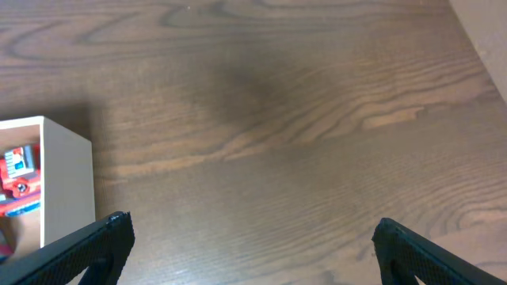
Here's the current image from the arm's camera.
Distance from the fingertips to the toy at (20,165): 302 millimeters.
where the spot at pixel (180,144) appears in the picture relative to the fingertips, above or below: Above.
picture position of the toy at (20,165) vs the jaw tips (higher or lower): Higher.
